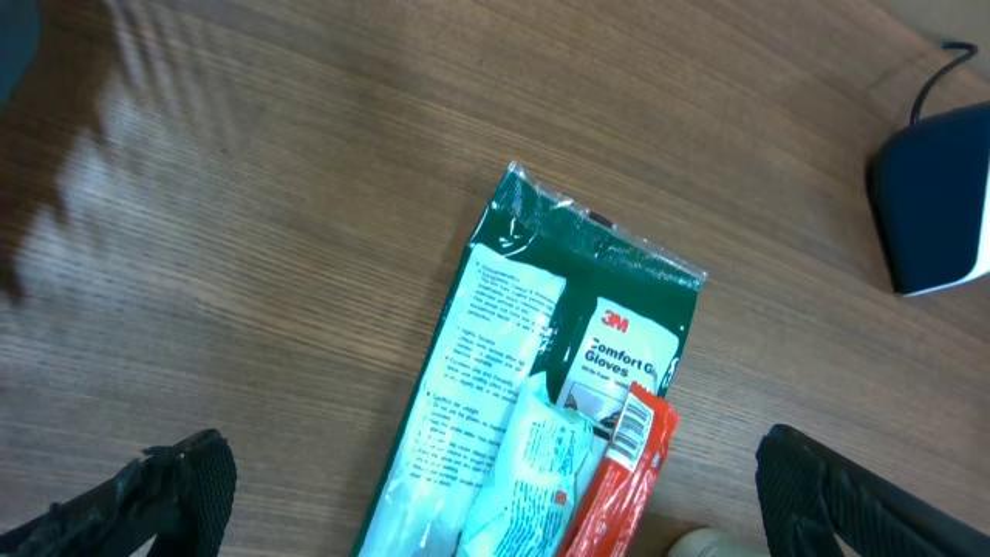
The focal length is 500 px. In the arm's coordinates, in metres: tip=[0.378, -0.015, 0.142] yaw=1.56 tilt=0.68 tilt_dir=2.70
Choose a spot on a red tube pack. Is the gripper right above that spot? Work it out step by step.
Red tube pack: pixel (613, 503)
Spot straight below the gripper: (391, 397)
Gap right in the image ≈ 0.090 m
Gap up in the image ≈ -0.043 m
Image right, in the arm's axes = (cos(yaw), sin(yaw)) = (cos(1.56), sin(1.56)) = (0.011, 1.000)
Image up, in the arm's axes = (-sin(yaw), cos(yaw)) = (-1.000, 0.011)
Move = gap right × image right + gap up × image up = 0.090 × (0.011, 1.000) + (-0.043) × (-1.000, 0.011) = (0.044, 0.090) m
Goal = tip + move = (0.378, -0.015) + (0.044, 0.090) = (0.422, 0.075) m
Distance to move = √(0.044² + 0.090²) = 0.100 m
Lined up (within 0.02 m)? 0.100 ≥ 0.02, so no
